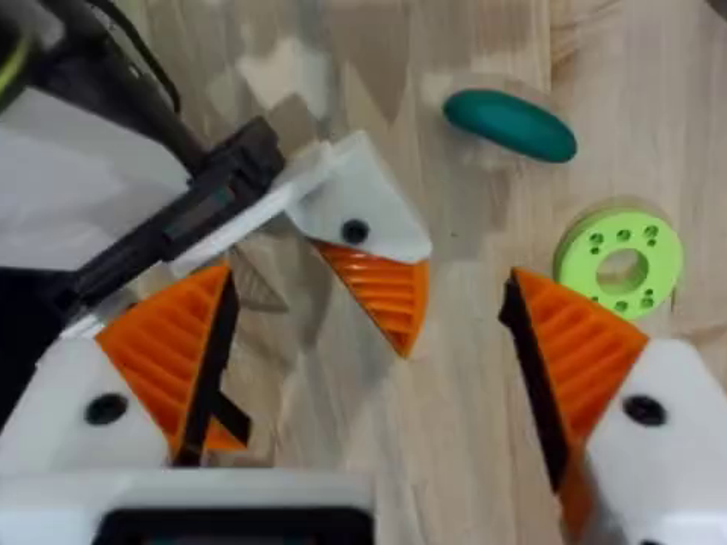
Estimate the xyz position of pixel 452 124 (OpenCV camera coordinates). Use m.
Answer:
(0.060, -0.101, 0.375)

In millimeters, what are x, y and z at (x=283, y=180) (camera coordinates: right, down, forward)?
(-29, -33, 200)

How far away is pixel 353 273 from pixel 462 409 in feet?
0.925

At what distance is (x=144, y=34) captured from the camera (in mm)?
351

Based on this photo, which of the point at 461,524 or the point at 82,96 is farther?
the point at 461,524

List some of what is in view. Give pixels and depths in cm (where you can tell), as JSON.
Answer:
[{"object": "vegetable", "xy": [511, 124], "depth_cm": 34.5}, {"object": "white holder", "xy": [343, 205], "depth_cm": 20.9}, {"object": "green ring", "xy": [617, 262]}]

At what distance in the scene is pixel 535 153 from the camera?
358mm

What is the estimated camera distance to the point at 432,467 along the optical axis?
1.634 ft

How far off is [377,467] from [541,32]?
1.223ft

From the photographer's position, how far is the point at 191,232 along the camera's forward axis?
198 millimetres

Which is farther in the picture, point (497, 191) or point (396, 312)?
point (497, 191)

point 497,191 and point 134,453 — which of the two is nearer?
point 134,453

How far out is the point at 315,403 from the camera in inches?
18.48

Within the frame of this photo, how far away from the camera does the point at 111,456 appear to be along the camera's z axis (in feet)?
0.362

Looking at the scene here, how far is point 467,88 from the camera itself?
36.6 cm

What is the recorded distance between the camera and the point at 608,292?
41.0cm

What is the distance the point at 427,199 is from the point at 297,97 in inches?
4.50

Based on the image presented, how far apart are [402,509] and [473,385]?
149 mm
